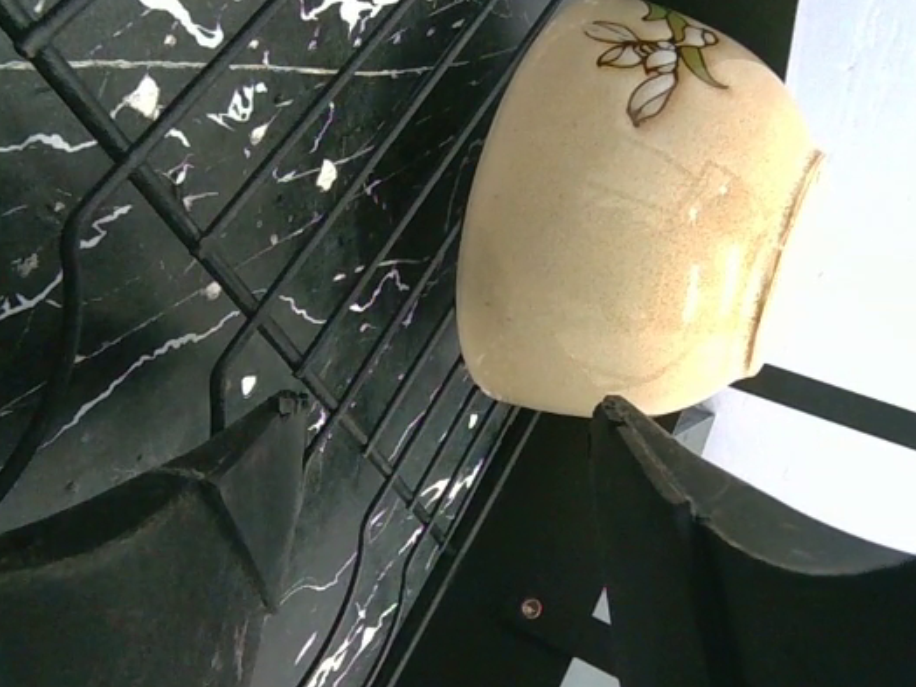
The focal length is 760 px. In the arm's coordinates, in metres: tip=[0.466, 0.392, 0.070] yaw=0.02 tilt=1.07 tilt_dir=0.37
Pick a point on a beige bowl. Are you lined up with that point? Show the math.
Beige bowl: at (649, 163)
Spot straight below the gripper: (273, 343)
Offset right in the picture ≈ 0.062 m
Offset up in the picture ≈ 0.034 m
Picture right, in the arm's axes = (cos(yaw), sin(yaw)) = (cos(0.02), sin(0.02)) = (1.000, 0.020)
Picture up, in the arm's axes = (-sin(yaw), cos(yaw)) = (-0.020, 1.000)
Move = offset right × picture right + offset up × picture up = 0.062 × (1.000, 0.020) + 0.034 × (-0.020, 1.000) = (0.061, 0.035) m
New position = tip + move = (0.466, 0.392) + (0.061, 0.035) = (0.527, 0.427) m
Length of the move = √(0.061² + 0.035²) = 0.070 m
Lined up (within 0.02 m)? 0.070 ≥ 0.02, so no
